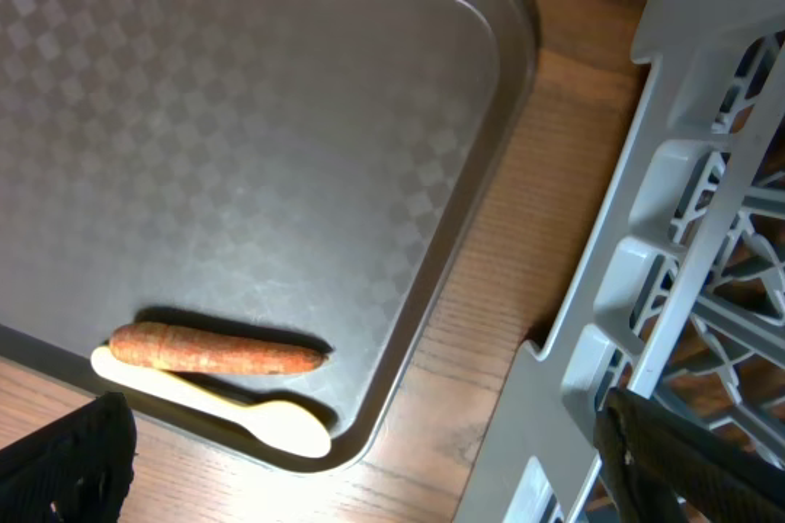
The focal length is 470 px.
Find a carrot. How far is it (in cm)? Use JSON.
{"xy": [159, 346], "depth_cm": 26.9}
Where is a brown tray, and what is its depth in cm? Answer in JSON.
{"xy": [204, 164], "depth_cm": 26.6}
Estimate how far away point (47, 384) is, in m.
0.319
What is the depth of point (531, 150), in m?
0.245
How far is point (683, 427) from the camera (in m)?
0.074
